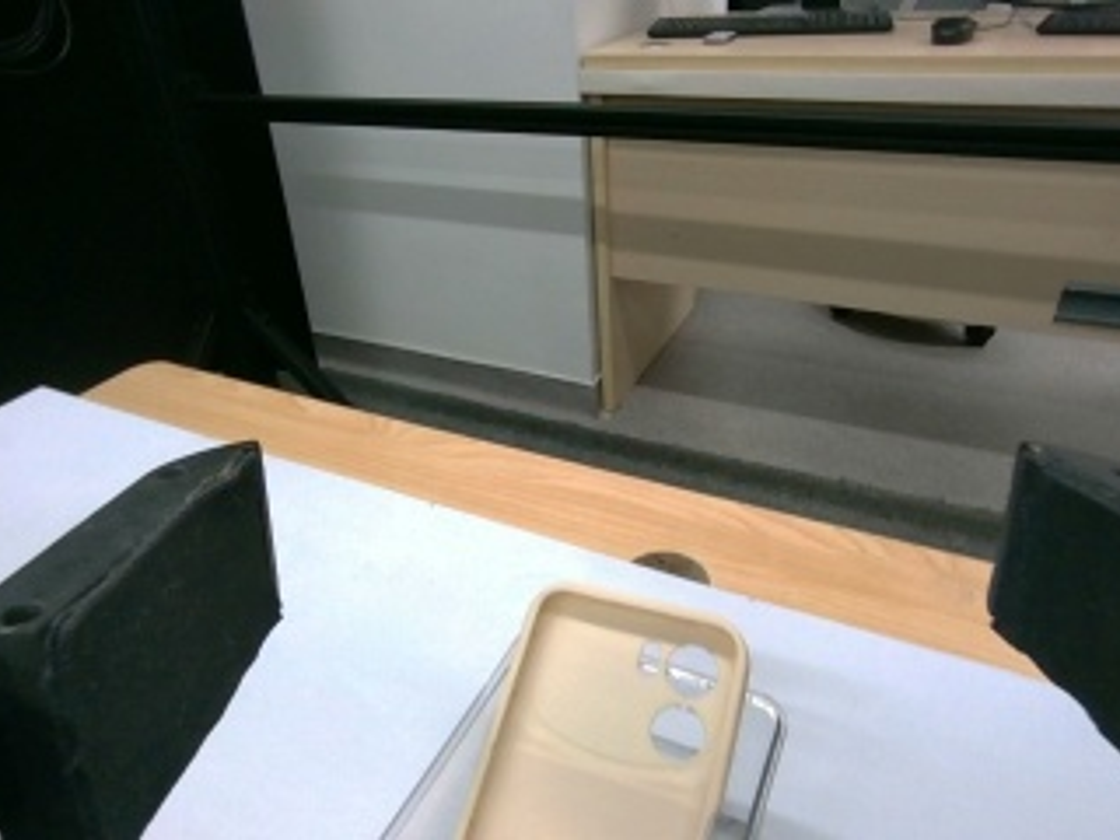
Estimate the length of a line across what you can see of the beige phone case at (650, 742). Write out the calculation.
True span ≈ 7.8 cm
Edge pixels: (506, 706), (730, 762)
Span in the image = √((730 - 506)² + (762 - 706)²) = 231 px
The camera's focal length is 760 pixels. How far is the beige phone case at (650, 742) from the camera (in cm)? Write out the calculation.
Depth = focal length · true span / span in the image = 760 · 7.8 / 231 = 25.7 cm
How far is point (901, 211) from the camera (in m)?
1.23
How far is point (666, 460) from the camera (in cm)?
157.9
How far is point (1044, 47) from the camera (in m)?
1.07
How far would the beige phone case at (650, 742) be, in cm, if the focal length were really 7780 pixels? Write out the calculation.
Depth = focal length · true span / span in the image = 7780 · 7.8 / 231 = 262.7 cm
